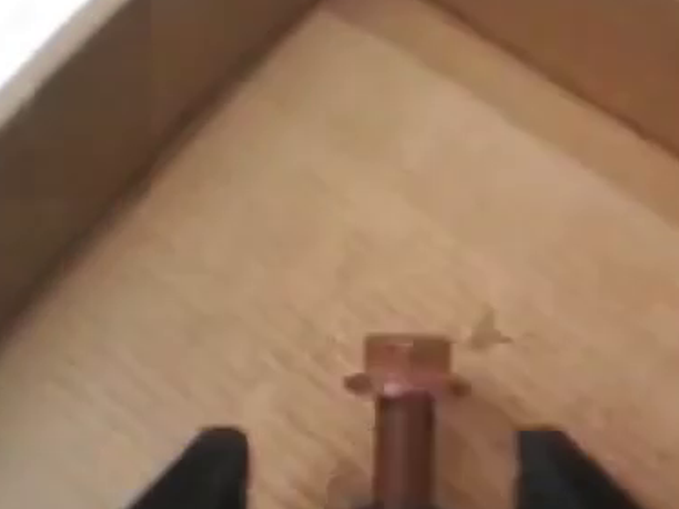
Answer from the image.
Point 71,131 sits 16.6cm from the camera.
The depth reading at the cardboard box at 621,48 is 16.7cm.
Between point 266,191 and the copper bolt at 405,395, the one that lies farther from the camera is point 266,191.
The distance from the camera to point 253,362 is 17.4cm.
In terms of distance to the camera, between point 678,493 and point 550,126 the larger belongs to point 550,126.
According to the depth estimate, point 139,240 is 18.4cm from the camera.
